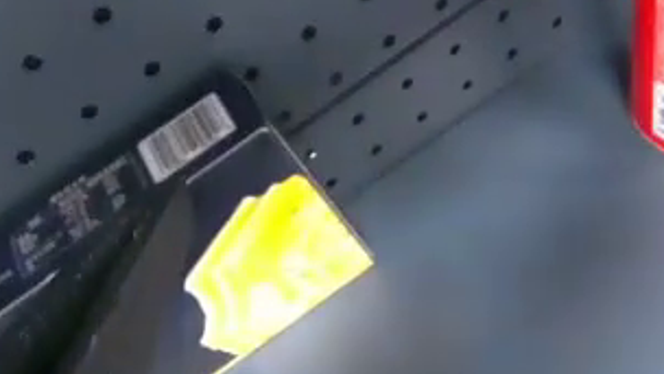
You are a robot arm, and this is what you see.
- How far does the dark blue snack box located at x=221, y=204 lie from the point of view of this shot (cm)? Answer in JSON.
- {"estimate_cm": 23.6}
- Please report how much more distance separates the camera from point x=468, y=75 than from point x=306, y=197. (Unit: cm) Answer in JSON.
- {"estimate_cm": 5.6}
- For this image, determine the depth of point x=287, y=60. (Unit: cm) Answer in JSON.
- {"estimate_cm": 26.2}
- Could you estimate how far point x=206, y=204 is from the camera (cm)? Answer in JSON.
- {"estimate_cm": 23.3}
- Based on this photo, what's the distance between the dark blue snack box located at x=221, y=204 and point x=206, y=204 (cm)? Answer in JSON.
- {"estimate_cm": 0.5}
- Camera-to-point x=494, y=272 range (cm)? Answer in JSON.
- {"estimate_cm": 28.2}
